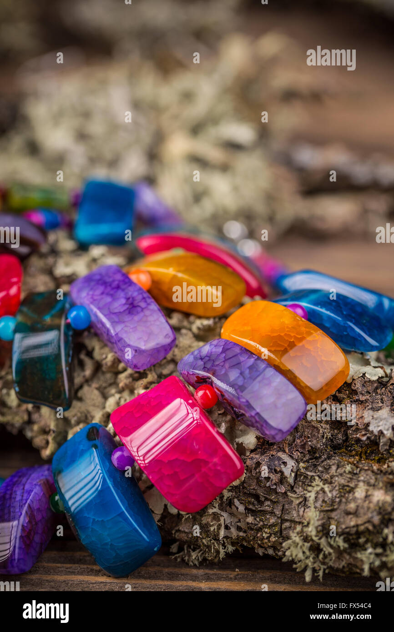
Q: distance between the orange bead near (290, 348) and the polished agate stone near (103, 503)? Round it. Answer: around 0.04 m
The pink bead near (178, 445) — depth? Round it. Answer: around 0.10 m
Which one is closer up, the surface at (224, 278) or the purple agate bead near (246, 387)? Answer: the purple agate bead near (246, 387)
